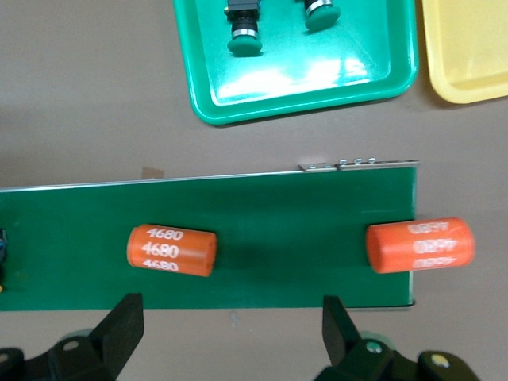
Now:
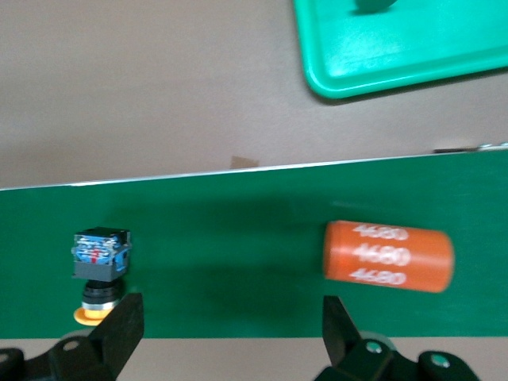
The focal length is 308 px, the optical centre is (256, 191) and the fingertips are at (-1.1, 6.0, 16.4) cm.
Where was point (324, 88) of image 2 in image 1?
[206, 117]
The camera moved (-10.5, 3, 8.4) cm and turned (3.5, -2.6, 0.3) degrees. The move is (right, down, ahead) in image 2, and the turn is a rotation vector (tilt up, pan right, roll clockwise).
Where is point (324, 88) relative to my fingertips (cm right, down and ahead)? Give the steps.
In image 1: (206, 117)
Lens distortion: small
Corrected for the turn = (206, 117) rotated by (-3.5, 2.6, -0.3) degrees = (220, 137)
Disparity in x = 220 - 324 = -104 px
Pixels from centre = 220 - 256 = -36 px
Depth = (focal length * move right - pixels from centre * move ahead) / disparity = (308 * (-10.5) - (-36) * 8.4) / (-104) = (-3234 - (-302.4)) / (-104) = -2931.6 / (-104) = 28.2 cm
Right of the camera = (x - centre x) * depth / focal length = (324 - 256) * 28.2 / 308 = 6.2 cm
Down from the camera = (y - centre y) * depth / focal length = (88 - 191) * 28.2 / 308 = -9.4 cm
Offset = (right, down, depth) - fingertips = (6.2, -9.4, 28.2) - (-1.1, 6.0, 16.4) = (7.3, -15.4, 11.8) cm
Between the fingers? no
